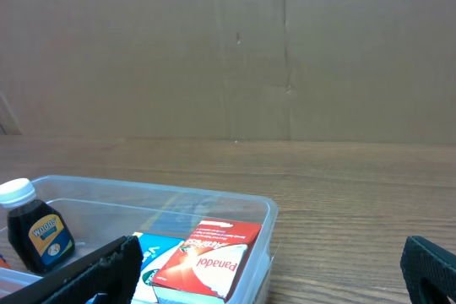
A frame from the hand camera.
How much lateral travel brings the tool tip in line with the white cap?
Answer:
From here, 0.27 m to the left.
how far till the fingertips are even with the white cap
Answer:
0.18 m from the fingertips.
